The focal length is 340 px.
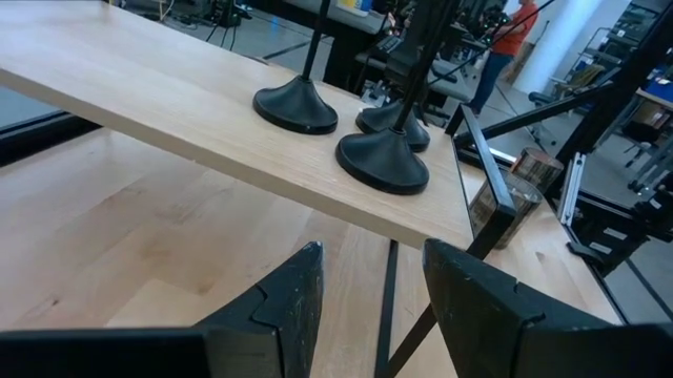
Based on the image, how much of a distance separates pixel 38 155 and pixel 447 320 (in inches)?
17.32

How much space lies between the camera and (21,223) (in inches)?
11.13

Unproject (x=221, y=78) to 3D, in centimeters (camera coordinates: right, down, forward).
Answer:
(-9.9, -9.6, 28.5)

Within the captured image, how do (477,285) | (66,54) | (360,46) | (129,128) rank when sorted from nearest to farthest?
(477,285) < (129,128) < (66,54) < (360,46)

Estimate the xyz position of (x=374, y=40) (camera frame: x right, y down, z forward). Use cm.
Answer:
(11.1, -47.5, 105.6)

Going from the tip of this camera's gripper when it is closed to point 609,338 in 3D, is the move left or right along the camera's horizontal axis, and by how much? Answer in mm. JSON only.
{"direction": "right", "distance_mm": 22}

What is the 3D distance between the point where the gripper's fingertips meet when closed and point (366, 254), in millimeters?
283

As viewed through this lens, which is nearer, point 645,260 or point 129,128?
point 129,128

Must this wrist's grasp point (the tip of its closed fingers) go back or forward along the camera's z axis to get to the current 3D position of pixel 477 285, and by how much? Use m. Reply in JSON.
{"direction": "back", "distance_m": 0.038}

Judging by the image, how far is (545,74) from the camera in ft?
15.31

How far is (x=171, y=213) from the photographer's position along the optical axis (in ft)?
1.13

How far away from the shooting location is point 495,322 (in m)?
0.07

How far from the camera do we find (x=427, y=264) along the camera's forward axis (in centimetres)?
10.1

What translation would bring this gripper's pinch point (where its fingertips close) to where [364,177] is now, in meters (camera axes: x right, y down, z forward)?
(0.005, -0.028, 0.101)

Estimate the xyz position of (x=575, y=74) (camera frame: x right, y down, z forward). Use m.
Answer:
(3.234, -1.626, 4.605)

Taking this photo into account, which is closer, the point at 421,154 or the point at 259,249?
the point at 421,154

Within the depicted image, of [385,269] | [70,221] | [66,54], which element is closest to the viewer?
[66,54]

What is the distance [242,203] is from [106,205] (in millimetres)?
131

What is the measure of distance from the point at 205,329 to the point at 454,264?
64mm

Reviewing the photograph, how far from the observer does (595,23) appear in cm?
427.6

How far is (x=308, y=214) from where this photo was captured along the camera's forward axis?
41.5 cm

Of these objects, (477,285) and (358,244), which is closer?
(477,285)

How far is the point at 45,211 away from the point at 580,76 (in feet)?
19.04

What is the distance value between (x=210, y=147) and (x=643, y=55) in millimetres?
738

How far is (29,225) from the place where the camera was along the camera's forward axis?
284mm

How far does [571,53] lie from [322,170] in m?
5.59

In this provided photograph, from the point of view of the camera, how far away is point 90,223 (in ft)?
1.00
